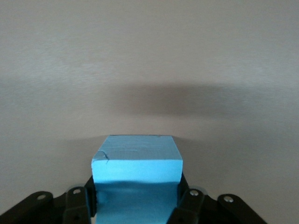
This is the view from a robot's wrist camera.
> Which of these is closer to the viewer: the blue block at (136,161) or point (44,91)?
the blue block at (136,161)
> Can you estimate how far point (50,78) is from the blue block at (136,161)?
approx. 10.9 cm
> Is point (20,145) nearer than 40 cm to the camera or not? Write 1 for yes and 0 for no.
1
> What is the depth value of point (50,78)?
approx. 15.9 cm
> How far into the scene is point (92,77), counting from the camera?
approx. 16.1 cm
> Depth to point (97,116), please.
approx. 16.6 cm
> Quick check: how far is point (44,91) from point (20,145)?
approx. 5.6 cm
